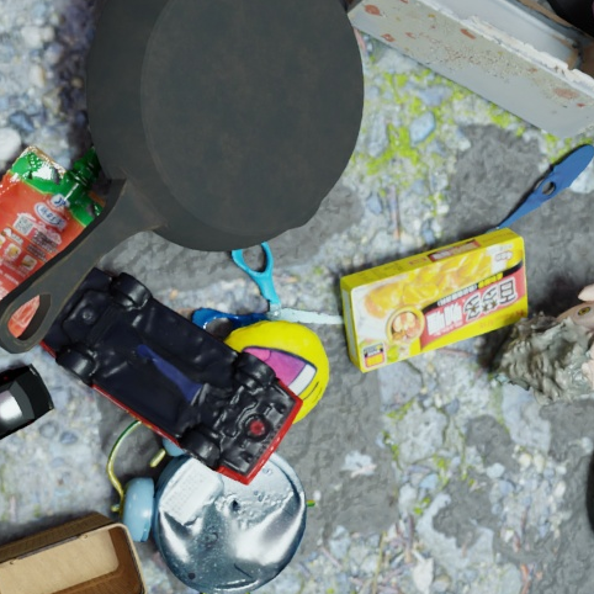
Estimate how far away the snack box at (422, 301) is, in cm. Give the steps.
Edge pixels: (343, 325), (524, 269)
Physical size ≈ 15.1 cm
Size in pixels = sqrt((524 - 343)^2 + (325 - 269)^2) = 189 px
Focal length ≈ 1130 px
Distance from the camera = focal length * physical size / size in pixels = 1130 * 15.1 / 189 = 90.3 cm
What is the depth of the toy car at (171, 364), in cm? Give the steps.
Edge pixels: (67, 304), (279, 442)
Physical size ≈ 18.1 cm
Size in pixels = sqrt((279 - 67)^2 + (442 - 304)^2) = 253 px
Distance from the camera = focal length * physical size / size in pixels = 1130 * 18.1 / 253 = 80.8 cm
